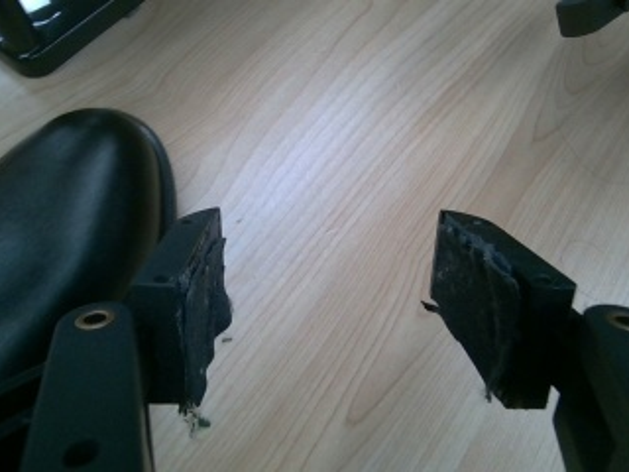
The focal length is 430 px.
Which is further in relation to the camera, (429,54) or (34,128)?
(429,54)

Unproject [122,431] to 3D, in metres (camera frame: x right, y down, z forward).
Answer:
(-0.023, 0.023, 0.049)

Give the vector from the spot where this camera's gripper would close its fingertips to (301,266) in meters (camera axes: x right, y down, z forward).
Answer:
(-0.009, 0.008, 0.088)

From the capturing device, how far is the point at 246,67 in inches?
9.29

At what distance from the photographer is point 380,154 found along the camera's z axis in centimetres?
22.9

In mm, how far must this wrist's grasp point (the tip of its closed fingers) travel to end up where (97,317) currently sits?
59

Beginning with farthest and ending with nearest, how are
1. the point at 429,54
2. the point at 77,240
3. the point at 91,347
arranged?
the point at 429,54 → the point at 77,240 → the point at 91,347

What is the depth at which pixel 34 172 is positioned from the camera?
14.6cm

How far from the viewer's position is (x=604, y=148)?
25.5 cm

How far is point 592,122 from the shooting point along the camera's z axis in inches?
10.28

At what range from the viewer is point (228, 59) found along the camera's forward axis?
0.774 feet

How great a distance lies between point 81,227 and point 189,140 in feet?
0.29

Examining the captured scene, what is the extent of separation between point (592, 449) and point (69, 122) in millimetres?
183

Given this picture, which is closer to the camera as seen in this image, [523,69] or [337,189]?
[337,189]

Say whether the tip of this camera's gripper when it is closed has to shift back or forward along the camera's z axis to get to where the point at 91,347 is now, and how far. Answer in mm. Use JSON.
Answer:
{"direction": "back", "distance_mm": 51}

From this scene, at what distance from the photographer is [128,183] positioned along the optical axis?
15.6 cm

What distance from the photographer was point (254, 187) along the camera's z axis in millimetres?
211

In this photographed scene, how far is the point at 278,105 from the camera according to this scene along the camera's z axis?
230 millimetres

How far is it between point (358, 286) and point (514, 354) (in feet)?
0.41

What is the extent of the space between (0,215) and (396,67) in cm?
21.3

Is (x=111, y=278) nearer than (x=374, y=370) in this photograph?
Yes

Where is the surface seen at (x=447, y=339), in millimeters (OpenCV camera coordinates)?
(60, 47, 200)

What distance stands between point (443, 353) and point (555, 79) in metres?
0.19

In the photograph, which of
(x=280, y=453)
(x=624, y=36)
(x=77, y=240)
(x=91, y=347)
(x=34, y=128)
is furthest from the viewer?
(x=624, y=36)

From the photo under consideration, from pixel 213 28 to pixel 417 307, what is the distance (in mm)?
192

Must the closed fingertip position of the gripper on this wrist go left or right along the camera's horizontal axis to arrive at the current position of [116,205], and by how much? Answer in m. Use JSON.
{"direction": "left", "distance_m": 0.074}

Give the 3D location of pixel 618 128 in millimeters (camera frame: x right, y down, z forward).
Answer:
(179, -63, 262)
